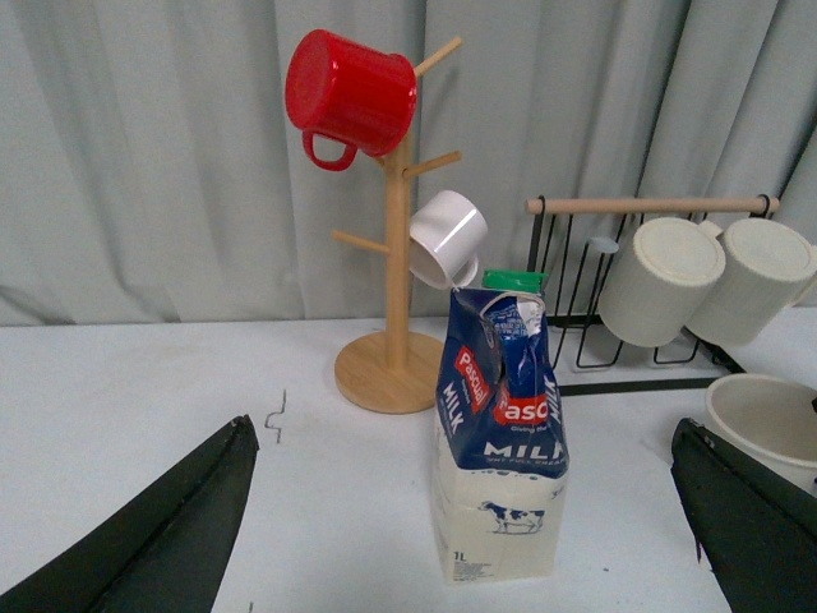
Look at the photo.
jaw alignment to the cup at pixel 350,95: 4.7 cm left and 2.7 cm up
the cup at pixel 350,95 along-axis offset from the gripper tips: 28.3 cm
